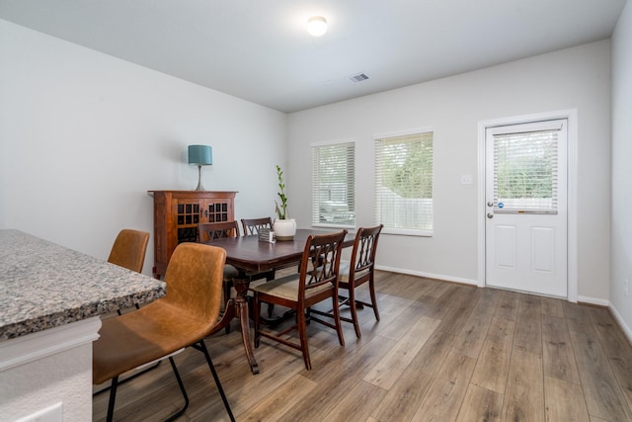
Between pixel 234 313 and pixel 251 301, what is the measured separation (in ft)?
2.12

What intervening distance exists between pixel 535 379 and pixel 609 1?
9.75 feet

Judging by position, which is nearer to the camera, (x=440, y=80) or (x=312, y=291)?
(x=312, y=291)

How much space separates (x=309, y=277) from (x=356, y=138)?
2.91 m

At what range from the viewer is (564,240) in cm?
323

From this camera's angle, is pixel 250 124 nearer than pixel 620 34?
No

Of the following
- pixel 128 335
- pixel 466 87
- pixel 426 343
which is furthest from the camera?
pixel 466 87

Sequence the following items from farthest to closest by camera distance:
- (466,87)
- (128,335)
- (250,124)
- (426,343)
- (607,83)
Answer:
(250,124) > (466,87) > (607,83) > (426,343) > (128,335)

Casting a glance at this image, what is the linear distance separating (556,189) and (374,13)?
106 inches

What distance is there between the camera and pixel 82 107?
314cm

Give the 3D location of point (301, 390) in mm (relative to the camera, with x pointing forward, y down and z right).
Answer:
(1740, 1053, -84)

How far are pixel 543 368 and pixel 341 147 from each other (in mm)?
3816

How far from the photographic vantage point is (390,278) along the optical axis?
410cm

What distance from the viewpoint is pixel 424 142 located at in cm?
412

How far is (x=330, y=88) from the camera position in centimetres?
428

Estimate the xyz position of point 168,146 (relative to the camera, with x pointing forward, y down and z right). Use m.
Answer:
(3.88, -0.84, -1.93)

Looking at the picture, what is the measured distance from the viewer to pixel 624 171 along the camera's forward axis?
244cm

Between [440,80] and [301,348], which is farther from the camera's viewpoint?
[440,80]

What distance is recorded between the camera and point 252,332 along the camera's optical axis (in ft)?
8.36

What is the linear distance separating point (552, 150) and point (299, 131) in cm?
371

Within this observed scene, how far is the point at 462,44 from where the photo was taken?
306 centimetres

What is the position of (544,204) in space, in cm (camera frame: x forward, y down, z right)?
(333, -8, 256)

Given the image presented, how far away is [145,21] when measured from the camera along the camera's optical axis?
8.77ft
